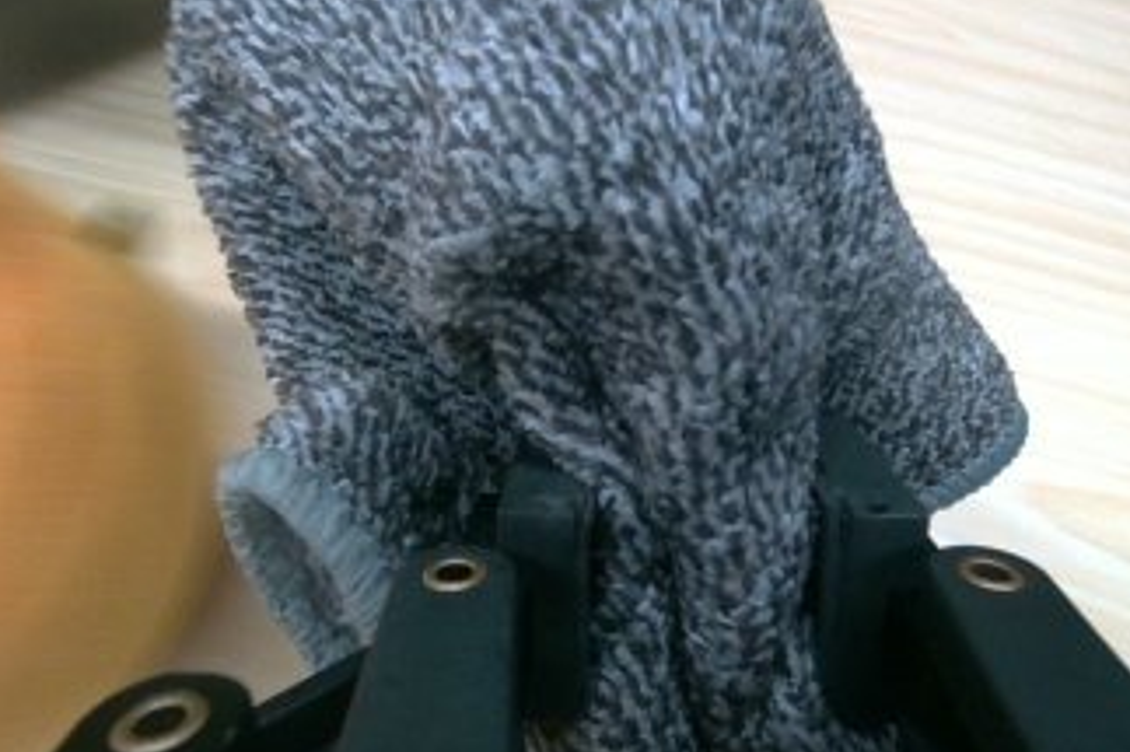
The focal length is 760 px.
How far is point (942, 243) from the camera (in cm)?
23.7
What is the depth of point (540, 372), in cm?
7.9
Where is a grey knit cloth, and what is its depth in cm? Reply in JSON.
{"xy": [575, 253], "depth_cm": 7.1}
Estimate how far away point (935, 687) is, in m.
0.069
